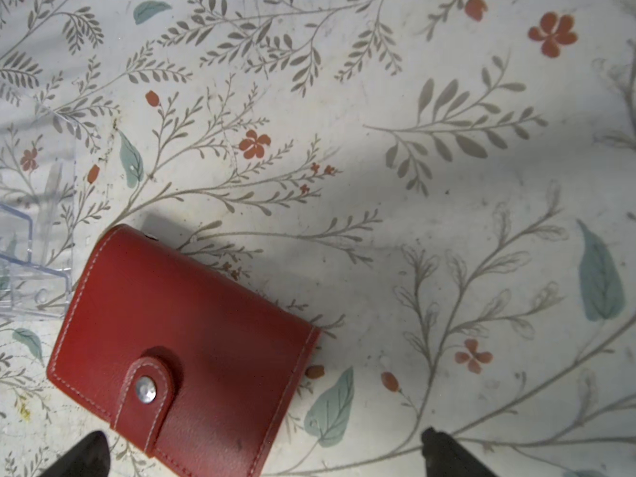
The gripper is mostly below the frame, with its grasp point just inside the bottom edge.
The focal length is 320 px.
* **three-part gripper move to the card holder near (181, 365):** left: 3.6 cm, up: 0.1 cm, forward: 3.3 cm
